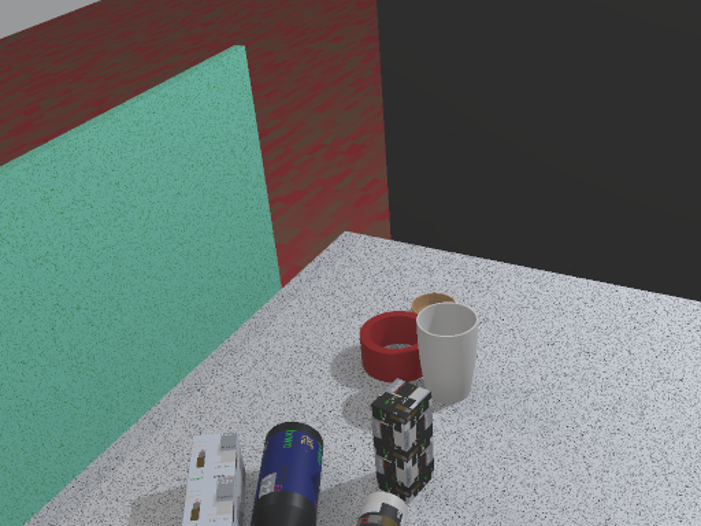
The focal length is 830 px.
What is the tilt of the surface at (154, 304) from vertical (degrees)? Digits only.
0
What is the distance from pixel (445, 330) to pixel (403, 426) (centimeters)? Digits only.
24
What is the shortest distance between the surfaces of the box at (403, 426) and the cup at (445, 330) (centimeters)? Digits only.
11
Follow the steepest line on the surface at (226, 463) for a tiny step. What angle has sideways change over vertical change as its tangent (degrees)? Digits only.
89
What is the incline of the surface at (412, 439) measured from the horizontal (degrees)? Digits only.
90
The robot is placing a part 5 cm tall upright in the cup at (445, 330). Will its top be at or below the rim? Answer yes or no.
Yes.
